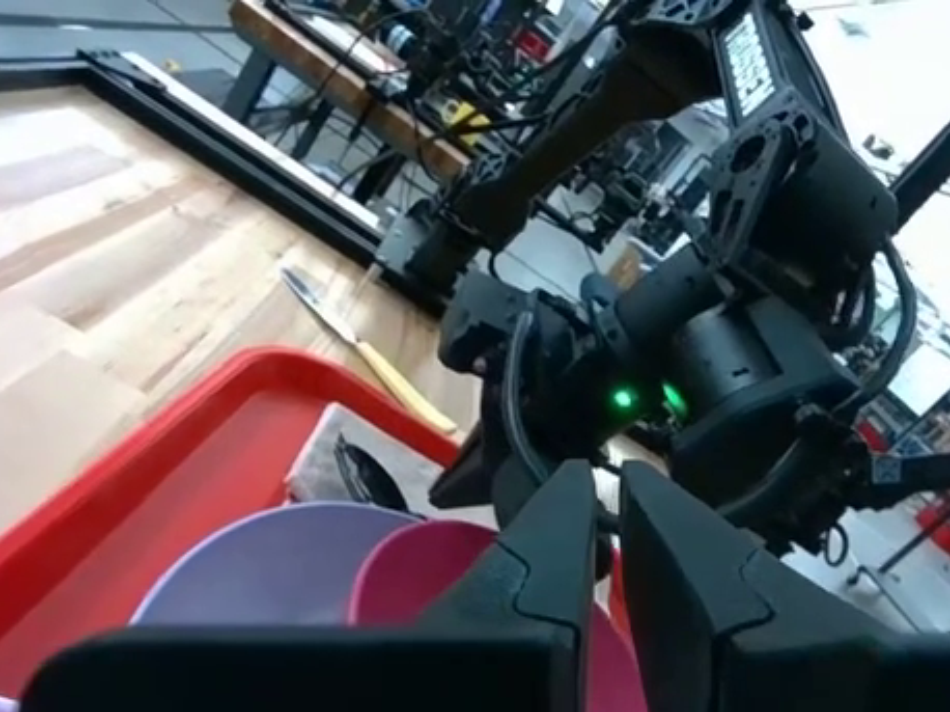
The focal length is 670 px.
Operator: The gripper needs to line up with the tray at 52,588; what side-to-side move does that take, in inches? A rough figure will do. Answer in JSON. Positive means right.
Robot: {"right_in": -8}
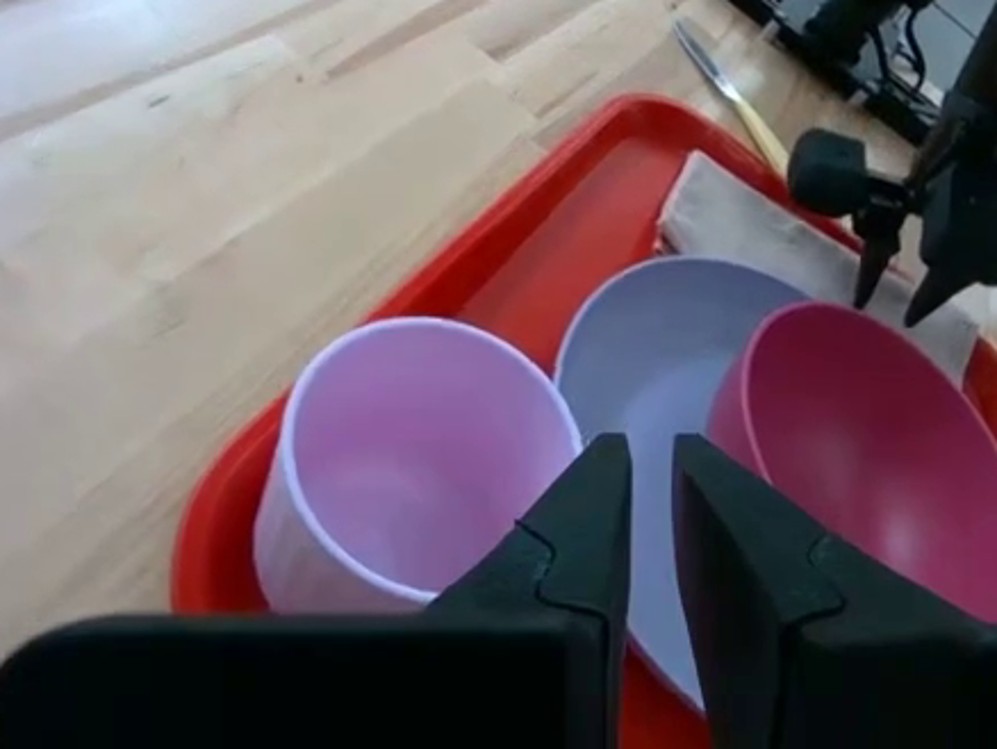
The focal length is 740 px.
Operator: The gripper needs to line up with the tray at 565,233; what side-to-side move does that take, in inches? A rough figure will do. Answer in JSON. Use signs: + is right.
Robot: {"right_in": -1}
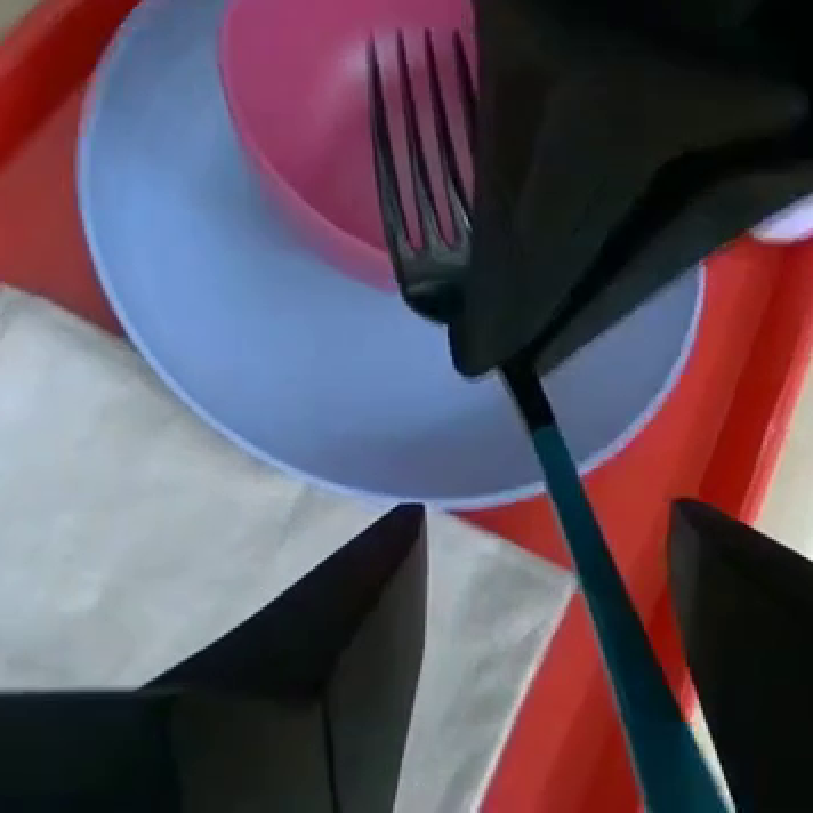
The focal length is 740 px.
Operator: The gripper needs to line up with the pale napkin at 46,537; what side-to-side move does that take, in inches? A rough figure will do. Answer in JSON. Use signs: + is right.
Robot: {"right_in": -6}
